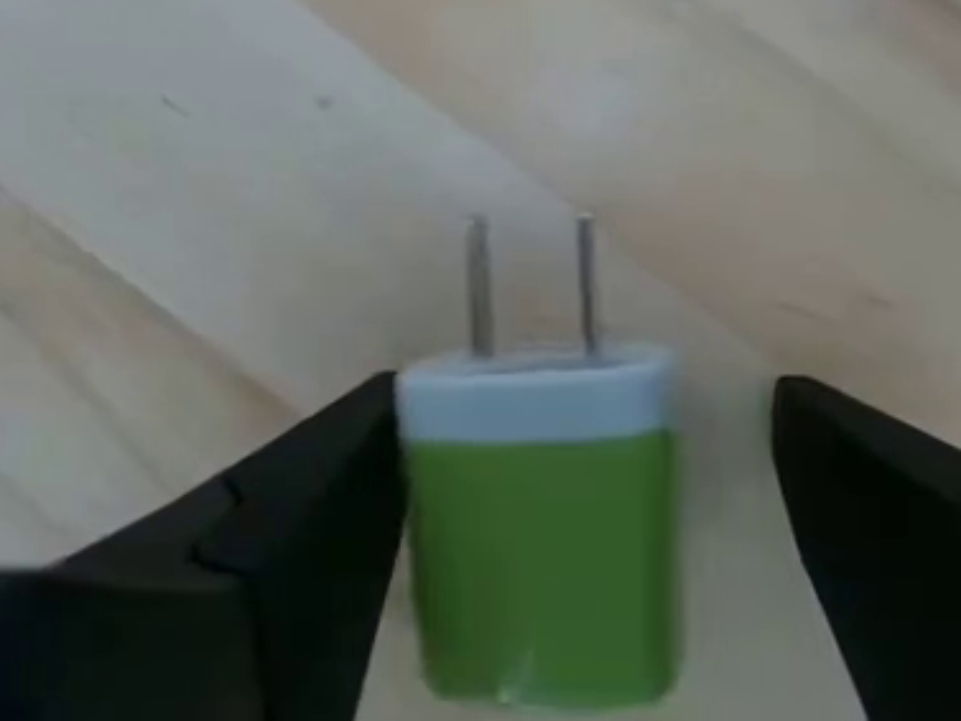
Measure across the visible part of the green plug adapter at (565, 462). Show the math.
Actual span ~ 2.9 cm
Opposite edges: (407, 466), (675, 460)
Span in the image = sqrt((675 - 407)**2 + (466 - 460)**2) = 268 px
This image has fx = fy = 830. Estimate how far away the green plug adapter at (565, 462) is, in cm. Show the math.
Depth = focal length * actual span / span in the image = 830 * 2.9 / 268 = 9.0 cm
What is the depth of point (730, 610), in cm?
10.2
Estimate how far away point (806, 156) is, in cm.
10.2
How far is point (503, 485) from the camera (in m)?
0.088
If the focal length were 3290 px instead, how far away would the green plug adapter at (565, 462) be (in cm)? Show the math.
Depth = focal length * actual span / span in the image = 3290 * 2.9 / 268 = 35.6 cm
